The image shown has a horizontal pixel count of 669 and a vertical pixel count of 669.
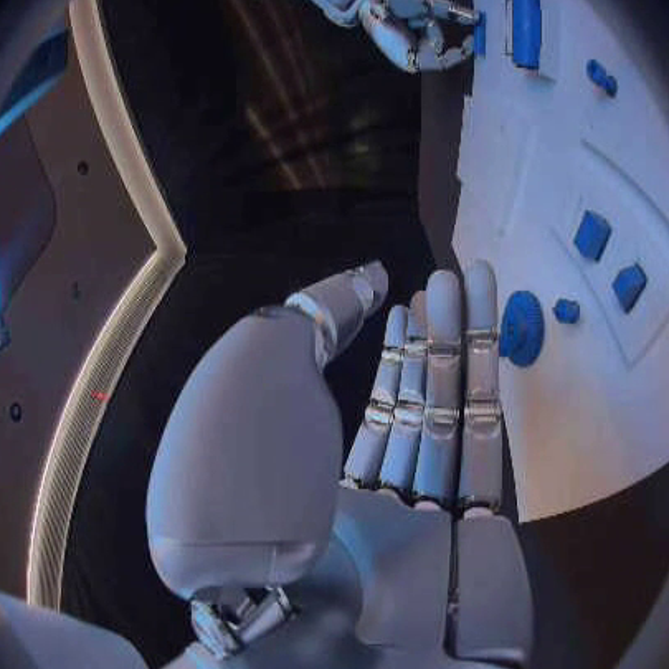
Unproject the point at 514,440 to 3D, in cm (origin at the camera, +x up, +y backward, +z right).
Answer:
(-9.0, -18.9, 20.2)

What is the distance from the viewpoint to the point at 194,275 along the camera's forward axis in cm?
123.1

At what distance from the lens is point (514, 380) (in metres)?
0.200

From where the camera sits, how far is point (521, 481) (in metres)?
0.164

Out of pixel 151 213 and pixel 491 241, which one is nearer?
pixel 491 241

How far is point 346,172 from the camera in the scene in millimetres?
1032

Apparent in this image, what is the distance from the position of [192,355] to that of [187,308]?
1.041 feet

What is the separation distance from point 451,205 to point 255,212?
1.239m

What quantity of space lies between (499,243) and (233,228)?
1.564 metres

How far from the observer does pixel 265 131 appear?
947 mm

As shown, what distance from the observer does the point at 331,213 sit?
1.200 metres

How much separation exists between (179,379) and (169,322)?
1.242ft

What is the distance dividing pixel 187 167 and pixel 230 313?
3.105 ft

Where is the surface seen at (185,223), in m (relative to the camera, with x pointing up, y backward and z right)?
(0.699, -1.420, -1.125)

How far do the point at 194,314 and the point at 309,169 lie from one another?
0.853m

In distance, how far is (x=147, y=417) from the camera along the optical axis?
0.788m

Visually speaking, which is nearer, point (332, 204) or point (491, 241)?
point (491, 241)

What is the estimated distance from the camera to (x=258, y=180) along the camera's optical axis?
1151 millimetres

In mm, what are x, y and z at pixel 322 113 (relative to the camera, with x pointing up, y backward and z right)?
(814, -845, -49)

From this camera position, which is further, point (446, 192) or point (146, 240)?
point (146, 240)

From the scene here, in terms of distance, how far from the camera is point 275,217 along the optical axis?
1.289 metres

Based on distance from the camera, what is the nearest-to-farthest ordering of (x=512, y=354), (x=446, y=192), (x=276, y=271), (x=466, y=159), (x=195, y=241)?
(x=512, y=354) → (x=466, y=159) → (x=446, y=192) → (x=276, y=271) → (x=195, y=241)

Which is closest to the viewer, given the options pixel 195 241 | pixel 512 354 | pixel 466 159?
pixel 512 354
